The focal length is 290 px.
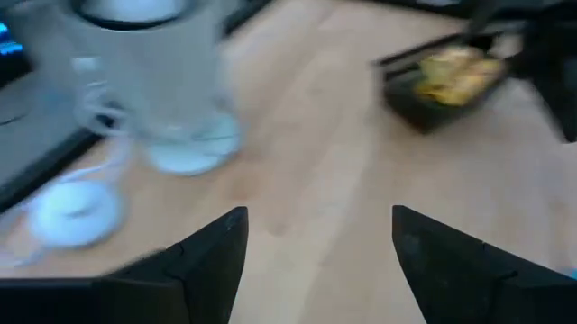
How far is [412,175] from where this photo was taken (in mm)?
310

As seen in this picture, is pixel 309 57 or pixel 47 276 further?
pixel 309 57

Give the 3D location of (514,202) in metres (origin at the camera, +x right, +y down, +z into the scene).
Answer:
(0.222, 0.037, 0.287)

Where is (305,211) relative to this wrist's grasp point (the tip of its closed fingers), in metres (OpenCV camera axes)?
(0.004, 0.025, 0.172)

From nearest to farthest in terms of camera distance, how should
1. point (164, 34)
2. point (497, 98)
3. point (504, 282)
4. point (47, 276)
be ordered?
point (504, 282)
point (164, 34)
point (47, 276)
point (497, 98)

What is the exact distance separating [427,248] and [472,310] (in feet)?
0.063

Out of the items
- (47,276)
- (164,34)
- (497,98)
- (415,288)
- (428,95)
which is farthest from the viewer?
(497,98)

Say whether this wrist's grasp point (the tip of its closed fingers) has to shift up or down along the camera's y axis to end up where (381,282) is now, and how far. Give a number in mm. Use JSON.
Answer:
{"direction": "down", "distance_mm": 77}

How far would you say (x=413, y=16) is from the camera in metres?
0.535

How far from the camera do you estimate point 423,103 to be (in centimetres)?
32.8

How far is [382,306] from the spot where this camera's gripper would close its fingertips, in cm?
16.1

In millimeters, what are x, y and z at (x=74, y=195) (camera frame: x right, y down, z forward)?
(-192, 27, 256)

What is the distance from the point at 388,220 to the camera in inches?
10.81

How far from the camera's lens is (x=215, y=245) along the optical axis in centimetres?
7.4

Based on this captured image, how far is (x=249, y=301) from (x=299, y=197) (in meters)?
0.106

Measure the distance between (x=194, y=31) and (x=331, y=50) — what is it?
0.306 metres

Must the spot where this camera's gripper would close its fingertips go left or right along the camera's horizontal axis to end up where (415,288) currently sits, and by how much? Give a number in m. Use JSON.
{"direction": "right", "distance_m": 0.028}

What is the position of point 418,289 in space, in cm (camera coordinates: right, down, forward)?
(3.9, 3.8, 8.8)

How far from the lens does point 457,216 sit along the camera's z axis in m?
0.278

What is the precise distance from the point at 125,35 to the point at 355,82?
0.304 meters

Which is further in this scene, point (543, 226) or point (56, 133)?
point (56, 133)

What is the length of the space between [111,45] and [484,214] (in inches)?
13.56

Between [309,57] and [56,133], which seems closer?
[56,133]

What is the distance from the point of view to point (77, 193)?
10.12 inches

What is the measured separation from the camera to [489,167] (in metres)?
0.316

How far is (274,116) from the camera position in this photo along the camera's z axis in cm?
37.0

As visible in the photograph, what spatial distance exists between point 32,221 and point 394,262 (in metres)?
0.335
